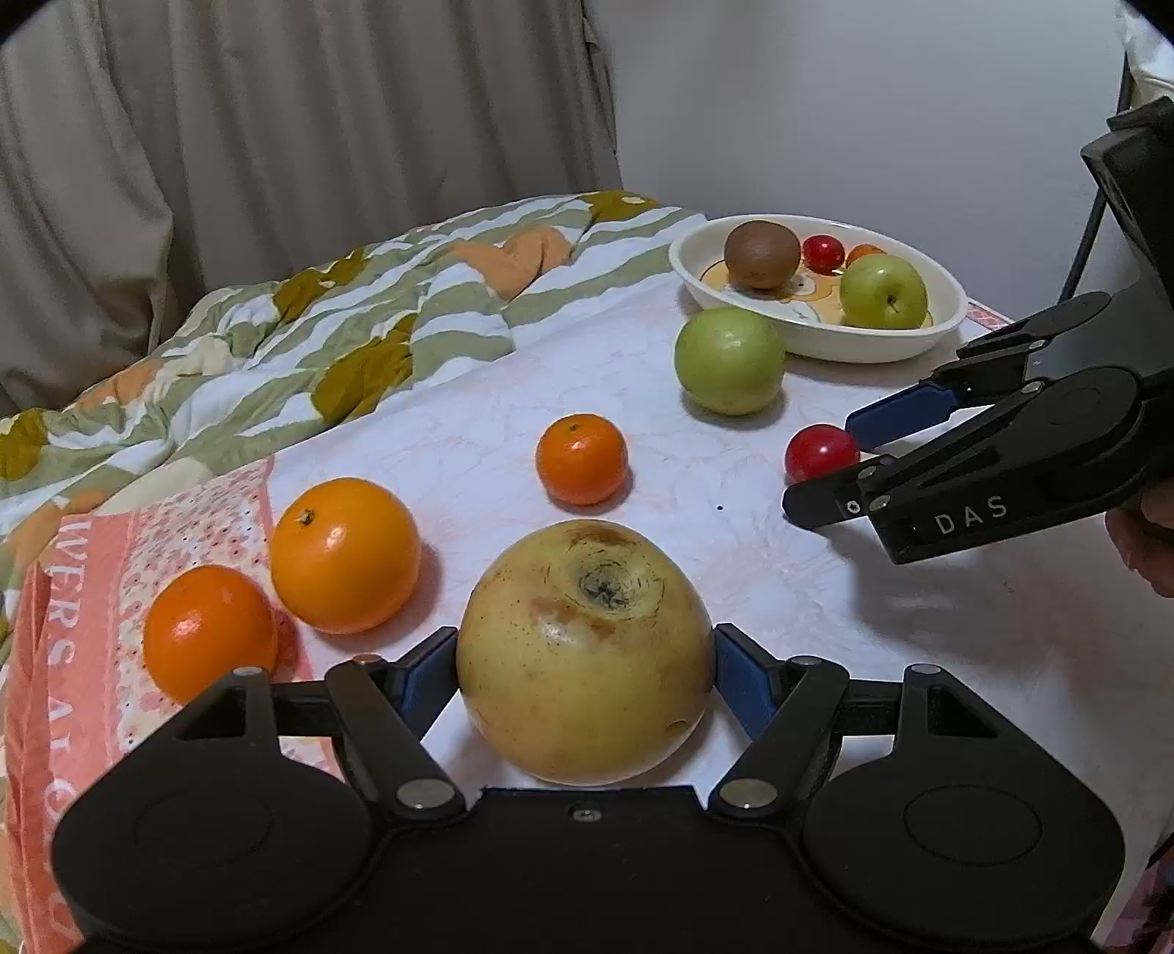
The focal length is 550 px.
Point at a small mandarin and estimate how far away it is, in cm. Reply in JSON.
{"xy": [581, 459], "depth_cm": 21.1}
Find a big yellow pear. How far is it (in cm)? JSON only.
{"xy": [585, 650], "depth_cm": 11.4}
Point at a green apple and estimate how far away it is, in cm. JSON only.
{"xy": [730, 362], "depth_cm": 22.8}
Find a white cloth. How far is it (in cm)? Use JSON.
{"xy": [917, 610], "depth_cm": 17.4}
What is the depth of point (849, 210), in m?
0.812
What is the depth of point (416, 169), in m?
1.132
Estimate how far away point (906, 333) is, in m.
0.238
